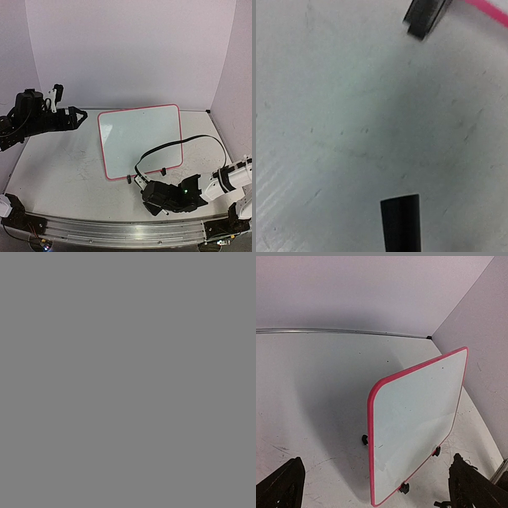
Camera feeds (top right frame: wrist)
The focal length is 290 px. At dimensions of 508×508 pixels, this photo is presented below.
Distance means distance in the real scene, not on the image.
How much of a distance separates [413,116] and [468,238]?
6.6 centimetres

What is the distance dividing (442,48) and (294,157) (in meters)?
0.092

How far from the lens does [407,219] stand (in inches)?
3.33

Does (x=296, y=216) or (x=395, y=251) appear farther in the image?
(x=296, y=216)

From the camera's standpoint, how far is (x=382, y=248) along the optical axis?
0.124 metres

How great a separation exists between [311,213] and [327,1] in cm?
11.0

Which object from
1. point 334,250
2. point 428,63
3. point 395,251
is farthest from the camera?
point 428,63

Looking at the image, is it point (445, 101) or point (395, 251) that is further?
point (445, 101)

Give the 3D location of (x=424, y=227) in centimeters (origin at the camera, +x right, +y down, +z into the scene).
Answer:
(2.0, 4.7, 12.8)

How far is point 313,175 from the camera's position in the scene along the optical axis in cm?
12.9

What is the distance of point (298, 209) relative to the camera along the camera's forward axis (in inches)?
4.93

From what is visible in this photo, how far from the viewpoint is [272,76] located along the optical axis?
137 millimetres

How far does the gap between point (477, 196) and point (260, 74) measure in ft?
0.405

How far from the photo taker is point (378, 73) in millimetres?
142

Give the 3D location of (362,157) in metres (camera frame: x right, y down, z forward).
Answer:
(-0.009, 0.015, 0.132)

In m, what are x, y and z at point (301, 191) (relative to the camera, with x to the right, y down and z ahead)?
(-0.037, 0.030, 0.127)

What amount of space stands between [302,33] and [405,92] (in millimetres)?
62

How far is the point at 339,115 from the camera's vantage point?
0.445ft

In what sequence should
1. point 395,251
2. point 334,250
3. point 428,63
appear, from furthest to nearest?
point 428,63 > point 334,250 > point 395,251

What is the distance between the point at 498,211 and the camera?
132mm

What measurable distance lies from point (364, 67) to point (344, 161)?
47mm

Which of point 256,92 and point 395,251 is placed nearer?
point 395,251

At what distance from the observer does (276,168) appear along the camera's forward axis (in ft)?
0.420
